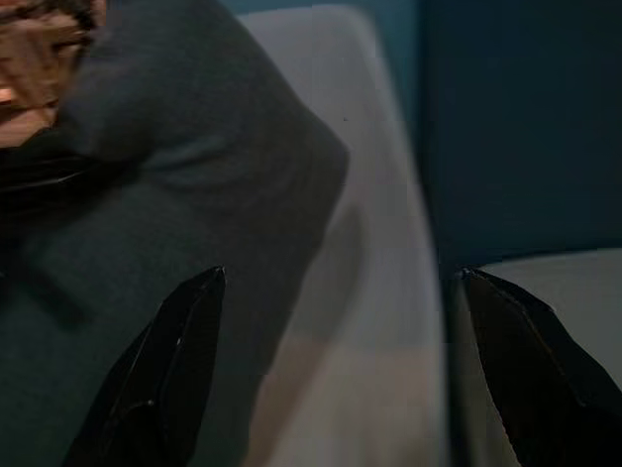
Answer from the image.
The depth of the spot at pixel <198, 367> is 3 inches.
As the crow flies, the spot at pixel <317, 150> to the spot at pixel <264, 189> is 3 inches.
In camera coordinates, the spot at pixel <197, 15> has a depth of 8 inches.
